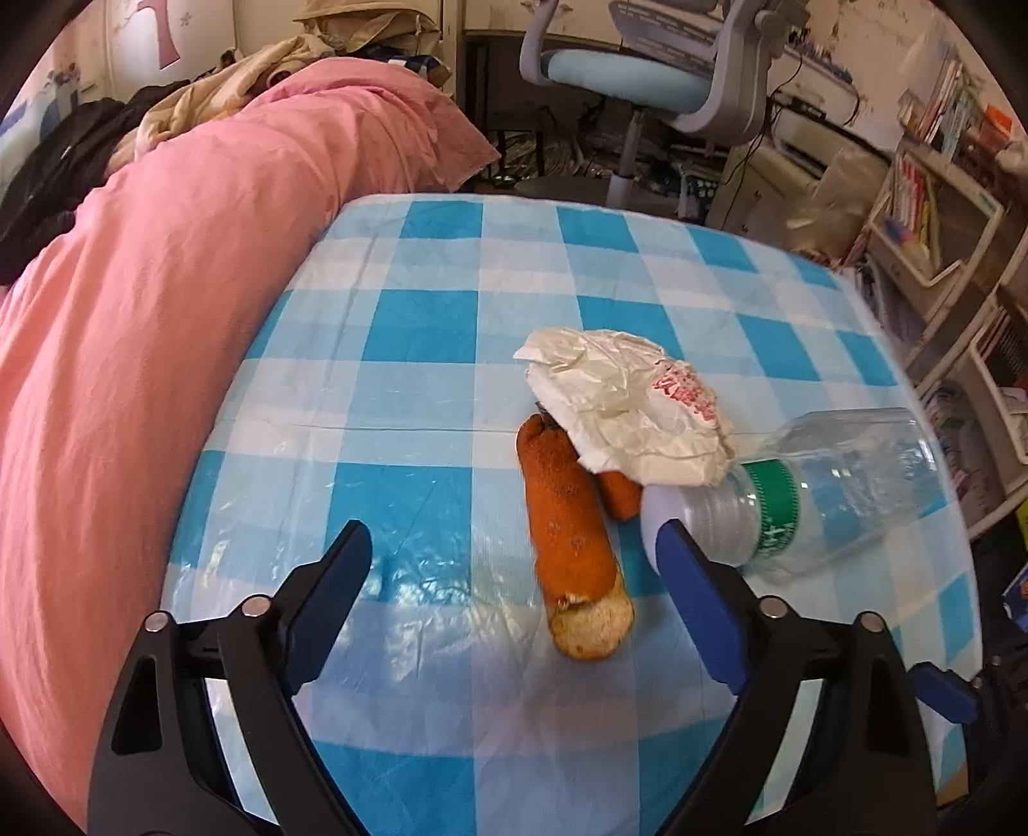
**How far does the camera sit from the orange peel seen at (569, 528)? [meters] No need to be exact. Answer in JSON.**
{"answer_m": 0.13}

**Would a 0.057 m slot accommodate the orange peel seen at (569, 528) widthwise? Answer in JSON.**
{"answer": true}

